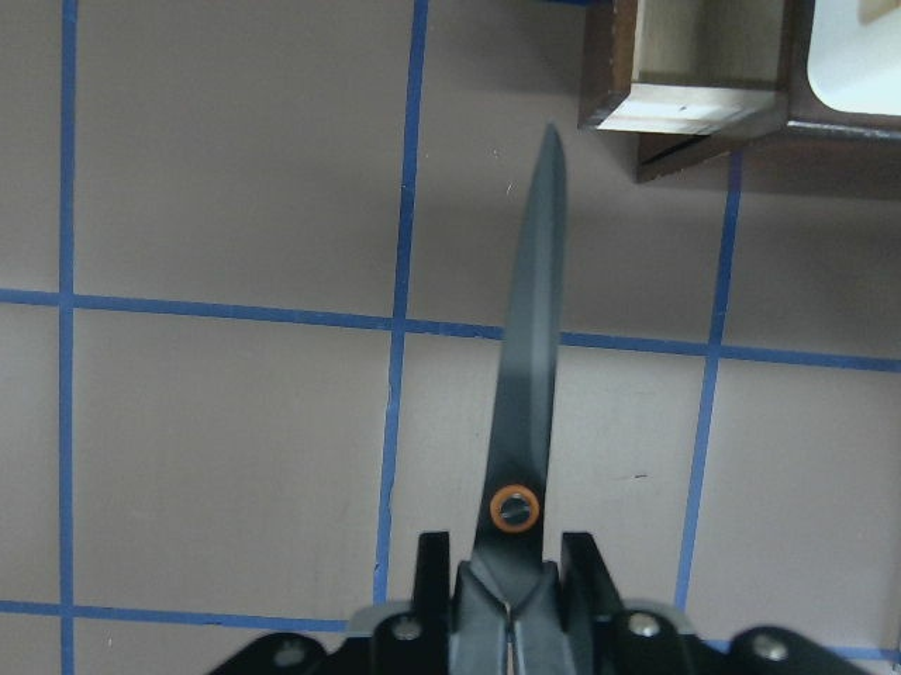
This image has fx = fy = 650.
### How long is the blade physically?
Options: 4 inches | 2 inches | 6 inches
4 inches

